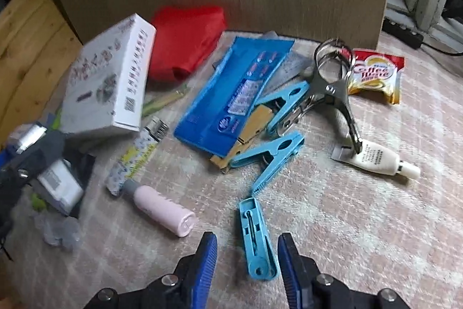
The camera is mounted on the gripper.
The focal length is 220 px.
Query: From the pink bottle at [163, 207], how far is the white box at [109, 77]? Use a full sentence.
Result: As the crow flies, the pink bottle to the white box is 0.134 metres.
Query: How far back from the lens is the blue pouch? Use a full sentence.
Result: The distance between the camera and the blue pouch comes out to 0.172 metres.
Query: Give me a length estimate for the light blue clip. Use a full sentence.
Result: At its longest, the light blue clip measures roughly 0.055 metres.
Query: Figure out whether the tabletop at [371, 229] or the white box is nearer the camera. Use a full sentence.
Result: Out of the white box and the tabletop, closest to the camera is the tabletop.
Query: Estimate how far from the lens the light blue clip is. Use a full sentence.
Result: The distance from the camera to the light blue clip is 0.136 metres.
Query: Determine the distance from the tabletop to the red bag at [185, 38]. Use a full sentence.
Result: The tabletop and the red bag sit about 0.230 metres from each other.
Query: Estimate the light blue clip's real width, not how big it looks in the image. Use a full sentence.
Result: To fit around the light blue clip, the fingers should spread 0.018 metres.
